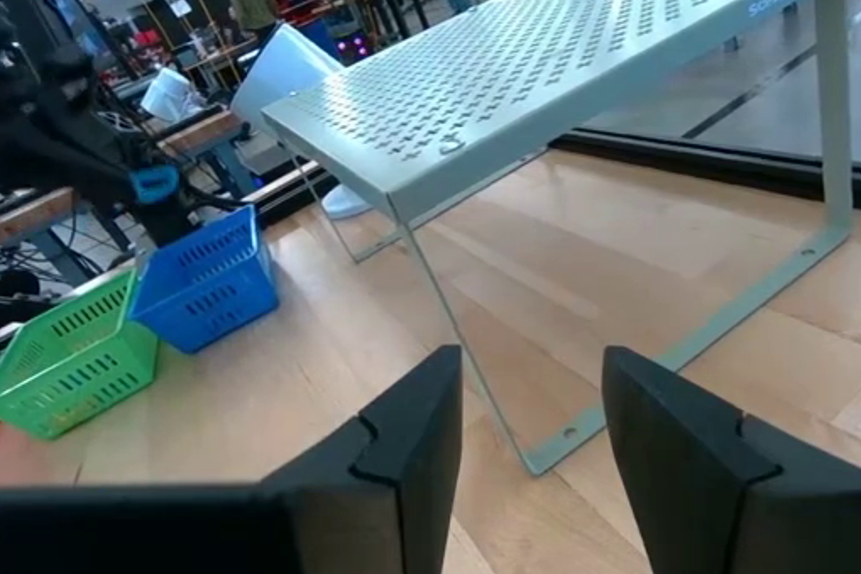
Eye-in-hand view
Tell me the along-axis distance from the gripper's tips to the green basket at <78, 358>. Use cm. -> 26.8 centimeters
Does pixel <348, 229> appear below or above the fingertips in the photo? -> Above
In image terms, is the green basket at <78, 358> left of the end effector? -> Yes
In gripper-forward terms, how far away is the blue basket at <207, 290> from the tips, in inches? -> 12.6 inches
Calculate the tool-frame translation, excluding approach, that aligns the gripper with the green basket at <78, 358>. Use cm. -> 32.2 centimeters left; 14.8 centimeters down
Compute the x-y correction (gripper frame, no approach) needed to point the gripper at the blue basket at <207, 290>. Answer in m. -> 0.243 meters left; 0.114 meters down
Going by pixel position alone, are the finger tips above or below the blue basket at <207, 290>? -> Below
